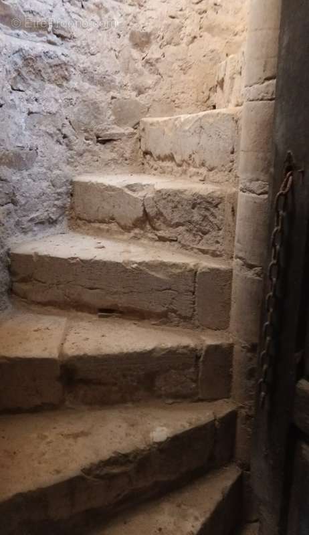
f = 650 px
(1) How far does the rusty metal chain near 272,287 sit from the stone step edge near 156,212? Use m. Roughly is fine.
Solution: ~0.6 metres
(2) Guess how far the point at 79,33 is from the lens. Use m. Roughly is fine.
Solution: ~2.2 metres
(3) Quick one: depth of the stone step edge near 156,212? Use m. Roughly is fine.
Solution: ~2.0 metres
